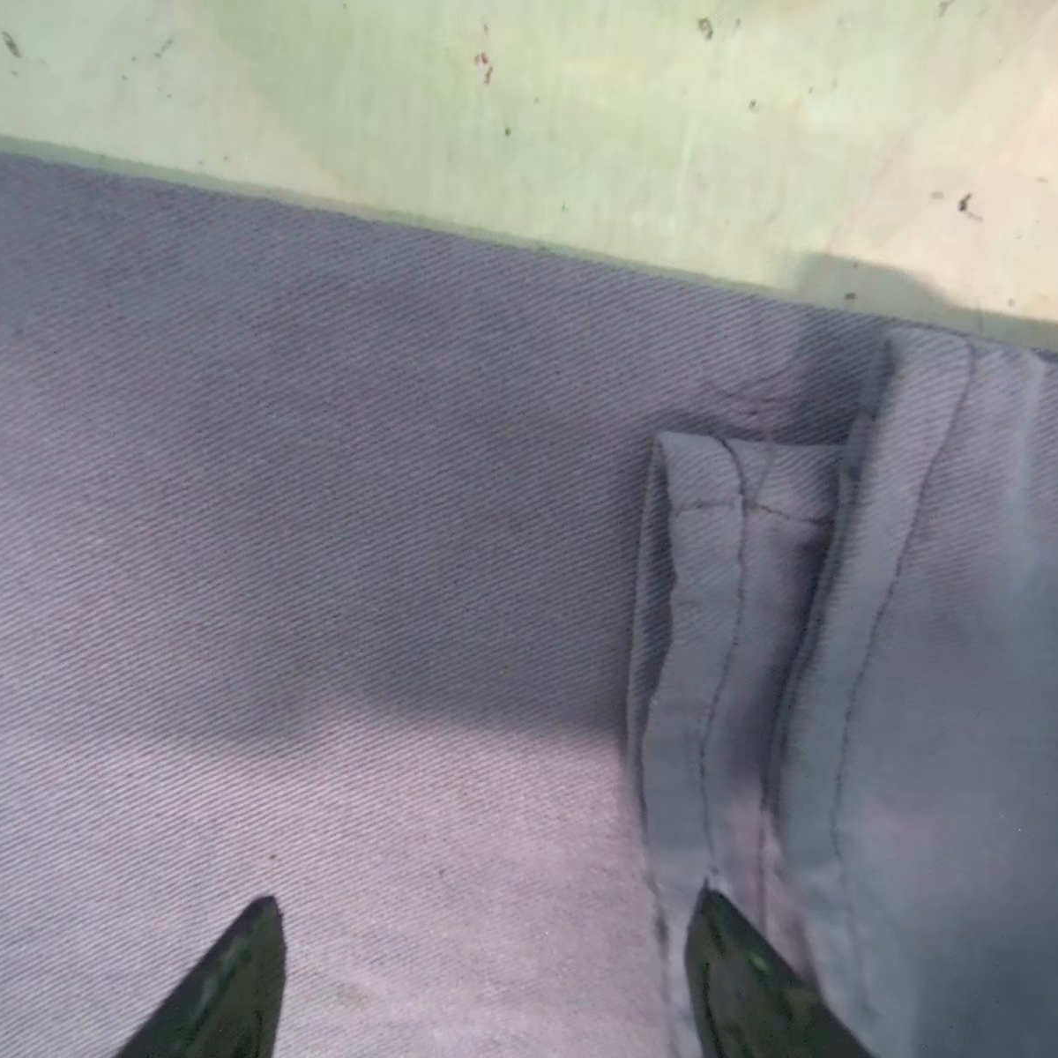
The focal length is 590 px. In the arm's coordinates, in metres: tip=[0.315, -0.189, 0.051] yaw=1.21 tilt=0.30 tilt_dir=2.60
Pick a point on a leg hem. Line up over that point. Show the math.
Leg hem: pixel (740, 642)
Spot straight below the gripper: (473, 770)
Error right in the image ≈ 0.052 m
Error up in the image ≈ 0.031 m
Image right, in the arm's axes = (cos(yaw), sin(yaw)) = (cos(1.21), sin(1.21)) = (0.353, 0.936)
Image up, in the arm's axes = (-sin(yaw), cos(yaw)) = (-0.936, 0.353)
Move = error right * image right + error up * image up = 0.052 * (0.353, 0.936) + 0.031 * (-0.936, 0.353) = (-0.011, 0.060) m
New position = tip + move = (0.315, -0.189) + (-0.011, 0.060) = (0.304, -0.129) m
Distance to move = sqrt((-0.011)^2 + 0.060^2) = 0.061 m
Already lined up (within 0.02 m)? 0.061 >= 0.02, so no
